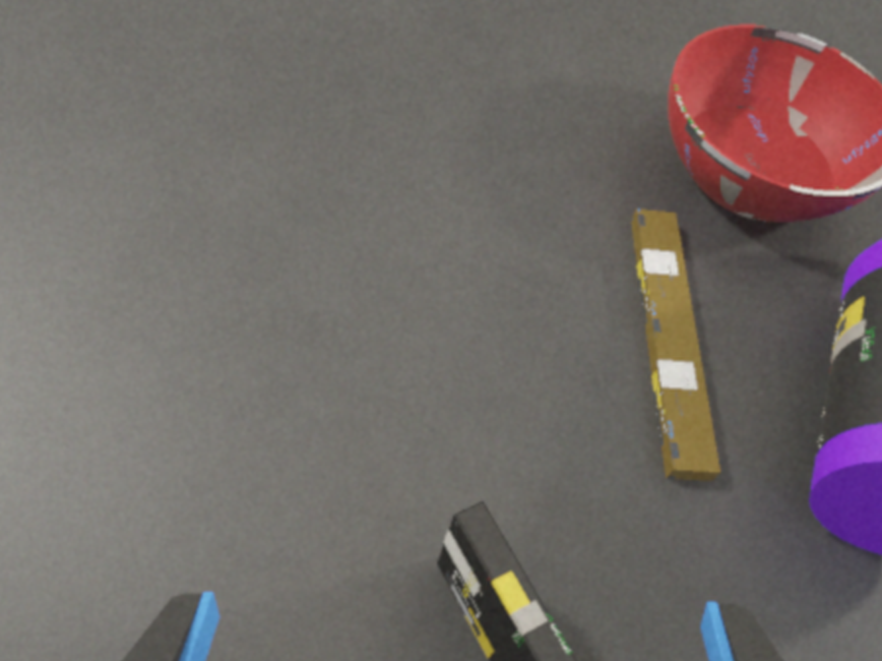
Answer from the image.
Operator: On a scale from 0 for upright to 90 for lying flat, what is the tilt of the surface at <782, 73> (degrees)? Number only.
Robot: 26
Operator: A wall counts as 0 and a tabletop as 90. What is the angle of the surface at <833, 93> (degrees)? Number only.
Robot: 22
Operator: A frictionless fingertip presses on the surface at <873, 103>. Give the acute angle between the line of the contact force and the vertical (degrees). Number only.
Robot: 80
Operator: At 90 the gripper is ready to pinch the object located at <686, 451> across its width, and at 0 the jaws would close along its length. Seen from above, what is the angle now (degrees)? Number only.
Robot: 89
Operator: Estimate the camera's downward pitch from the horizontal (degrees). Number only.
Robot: 55
